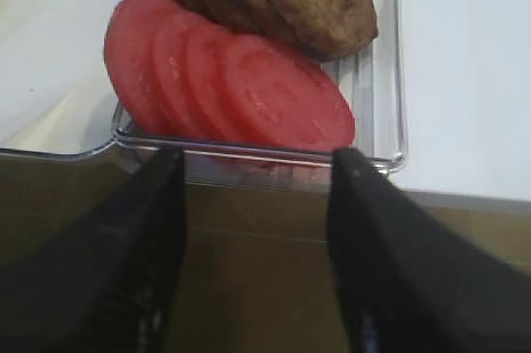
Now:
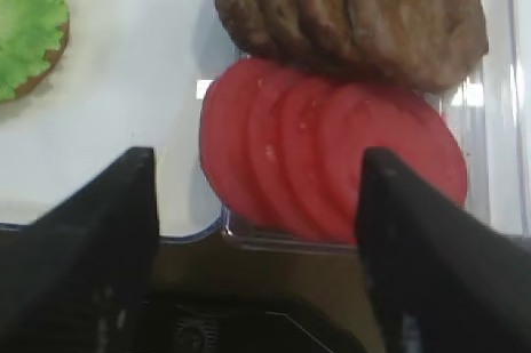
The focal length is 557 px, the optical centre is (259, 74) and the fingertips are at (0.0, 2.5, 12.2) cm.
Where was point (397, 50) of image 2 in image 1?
out of view
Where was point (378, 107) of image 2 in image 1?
[278, 59]
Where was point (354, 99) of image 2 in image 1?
[257, 46]
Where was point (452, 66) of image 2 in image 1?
[346, 31]
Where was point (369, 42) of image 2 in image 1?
out of view
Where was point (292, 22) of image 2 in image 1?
out of view
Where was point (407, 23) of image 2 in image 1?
out of view
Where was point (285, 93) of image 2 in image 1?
[193, 26]
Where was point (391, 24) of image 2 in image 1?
out of view
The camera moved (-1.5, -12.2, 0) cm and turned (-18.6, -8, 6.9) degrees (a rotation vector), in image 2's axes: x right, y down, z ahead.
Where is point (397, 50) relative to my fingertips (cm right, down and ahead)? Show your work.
In image 1: out of view, so can't triangulate
Estimated depth ≈ 25.6 cm
Right of the camera = (x - centre x) × depth / focal length = (397 - 259) × 25.6 / 557 = 6.3 cm
Down from the camera = (y - centre y) × depth / focal length = (50 - 74) × 25.6 / 557 = -1.1 cm
Offset = (right, down, depth) - fingertips = (6.3, -1.1, 25.6) - (0.0, 2.5, 12.2) = (6.3, -3.6, 13.4) cm
Is that point where the fingertips would close? no
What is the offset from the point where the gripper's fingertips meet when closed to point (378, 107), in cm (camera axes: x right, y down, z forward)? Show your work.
In image 1: (278, 59)
Lens distortion: small
Corrected for the turn = (278, 59) rotated by (18.6, 8, -6.9) degrees = (347, -139)
Parallax in y = -139 - 107 = -246 px
Pixels from centre = -139 - 74 = -213 px
Depth = (focal length × move down - pixels from centre × move ahead) / parallax = (557 × (-12.2) - (-213) × 0) / (-246) = (-6795.4 - 0) / (-246) = -6795.4 / (-246) = 27.6 cm
Right of the camera = (x - centre x) × depth / focal length = (378 - 259) × 27.6 / 557 = 5.9 cm
Down from the camera = (y - centre y) × depth / focal length = (107 - 74) × 27.6 / 557 = 1.6 cm
Offset = (right, down, depth) - fingertips = (5.9, 1.6, 27.6) - (0.0, 2.5, 12.2) = (5.9, -0.9, 15.4) cm
Is that point where the fingertips would close? no
